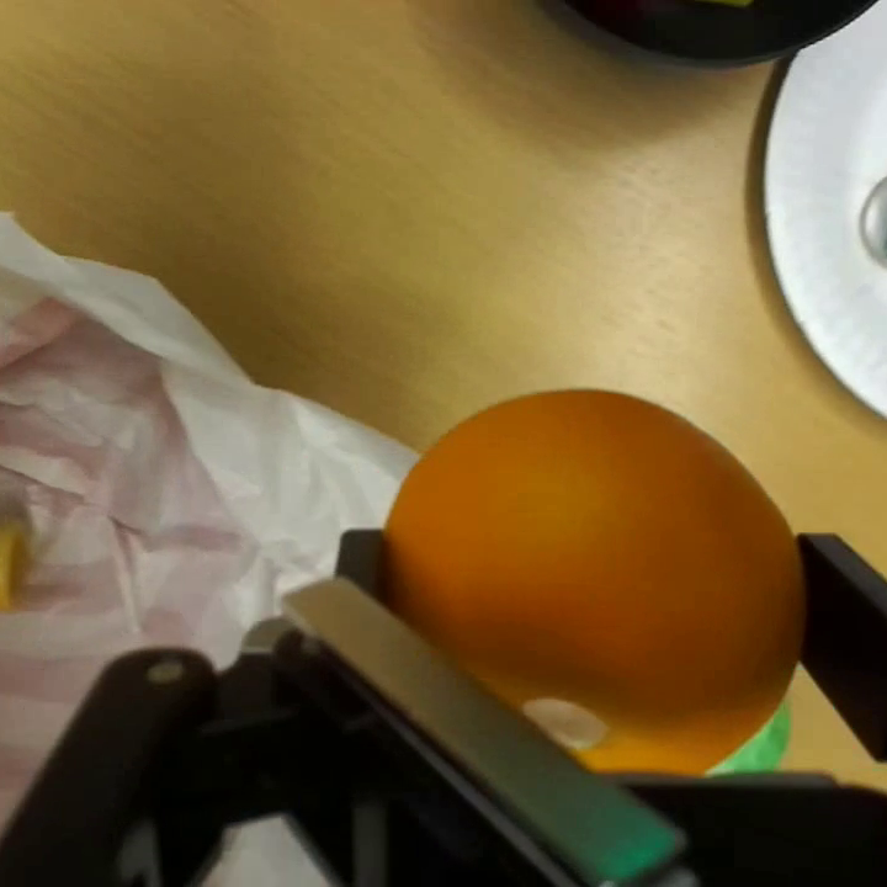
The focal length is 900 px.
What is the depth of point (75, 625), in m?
0.390
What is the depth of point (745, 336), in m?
0.389
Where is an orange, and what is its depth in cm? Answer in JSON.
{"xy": [596, 574], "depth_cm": 13.2}
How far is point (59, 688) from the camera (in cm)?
39.4
